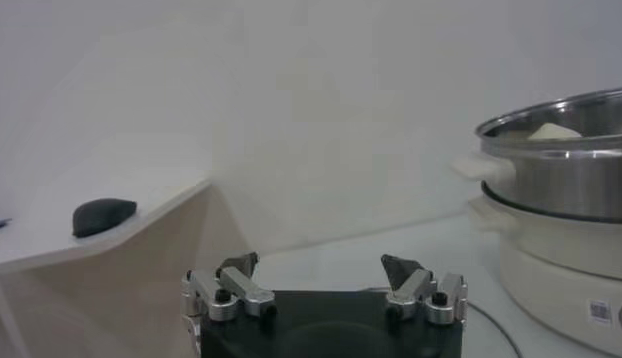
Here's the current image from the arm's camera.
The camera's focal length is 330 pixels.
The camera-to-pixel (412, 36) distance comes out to 0.619 m.
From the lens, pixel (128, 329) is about 0.898 m away.
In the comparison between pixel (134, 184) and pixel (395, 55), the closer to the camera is pixel (395, 55).
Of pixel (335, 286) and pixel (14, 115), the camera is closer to pixel (335, 286).
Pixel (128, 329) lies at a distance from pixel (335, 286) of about 0.682 m.
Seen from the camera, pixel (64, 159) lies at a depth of 0.774 m.
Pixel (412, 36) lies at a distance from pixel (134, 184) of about 0.688 m.
